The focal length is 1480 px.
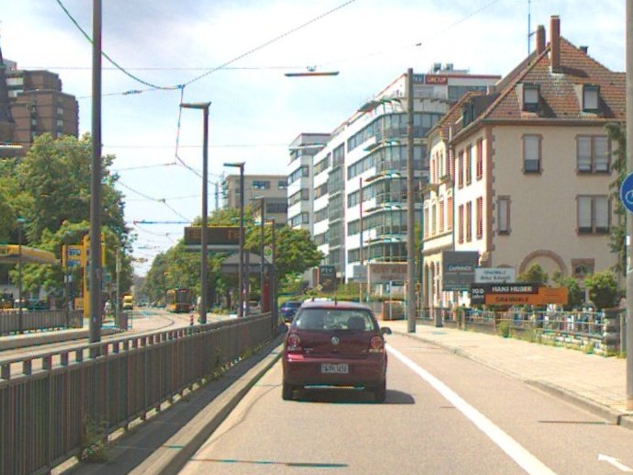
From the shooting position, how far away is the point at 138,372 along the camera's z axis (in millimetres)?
16215

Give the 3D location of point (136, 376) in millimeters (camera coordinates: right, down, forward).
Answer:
(-1940, 1433, 16135)

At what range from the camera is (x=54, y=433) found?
37.3 feet

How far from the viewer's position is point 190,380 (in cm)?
2216

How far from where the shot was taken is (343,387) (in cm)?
2188

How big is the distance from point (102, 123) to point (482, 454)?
5.09m

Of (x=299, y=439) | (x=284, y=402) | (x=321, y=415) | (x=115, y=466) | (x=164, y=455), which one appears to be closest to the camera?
(x=115, y=466)

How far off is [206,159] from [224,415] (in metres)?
8.39

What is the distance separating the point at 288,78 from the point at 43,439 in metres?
36.2

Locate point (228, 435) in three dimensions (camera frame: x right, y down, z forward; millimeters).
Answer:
(-1030, 2200, 17358)

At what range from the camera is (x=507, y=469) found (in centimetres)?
1419

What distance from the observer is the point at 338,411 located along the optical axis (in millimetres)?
21552

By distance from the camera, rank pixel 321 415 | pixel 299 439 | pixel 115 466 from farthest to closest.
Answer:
pixel 321 415 → pixel 299 439 → pixel 115 466

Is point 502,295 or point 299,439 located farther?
point 502,295

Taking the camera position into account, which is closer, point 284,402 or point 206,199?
point 284,402

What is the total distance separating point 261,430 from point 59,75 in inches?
1218

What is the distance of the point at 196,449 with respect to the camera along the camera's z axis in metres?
15.2

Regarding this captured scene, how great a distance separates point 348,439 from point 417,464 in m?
2.52

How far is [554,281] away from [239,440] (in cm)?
5894

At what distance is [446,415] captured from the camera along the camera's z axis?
20.9 m

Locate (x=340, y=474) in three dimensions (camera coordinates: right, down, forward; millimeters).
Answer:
(216, 2073, 13585)

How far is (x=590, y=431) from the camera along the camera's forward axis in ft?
61.1

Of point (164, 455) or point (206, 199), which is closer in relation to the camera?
point (164, 455)
